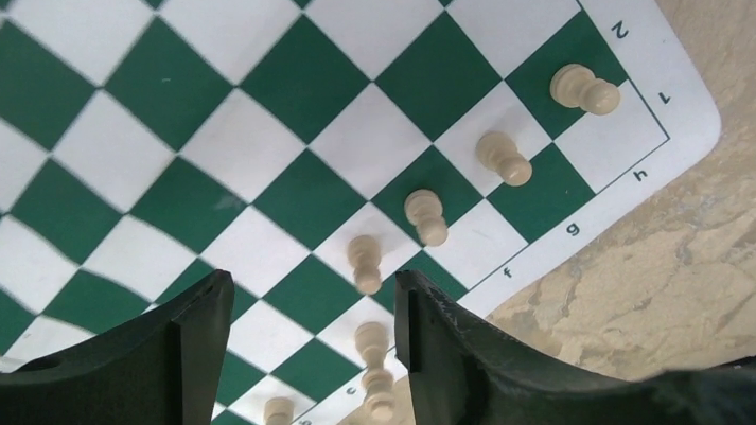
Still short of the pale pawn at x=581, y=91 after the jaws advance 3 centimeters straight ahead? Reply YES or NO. YES
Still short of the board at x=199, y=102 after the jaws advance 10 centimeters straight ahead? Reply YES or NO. NO
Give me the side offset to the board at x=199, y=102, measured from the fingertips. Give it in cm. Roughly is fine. Left 5 centimeters
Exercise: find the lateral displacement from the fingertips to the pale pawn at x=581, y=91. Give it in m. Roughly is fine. Right 0.10 meters
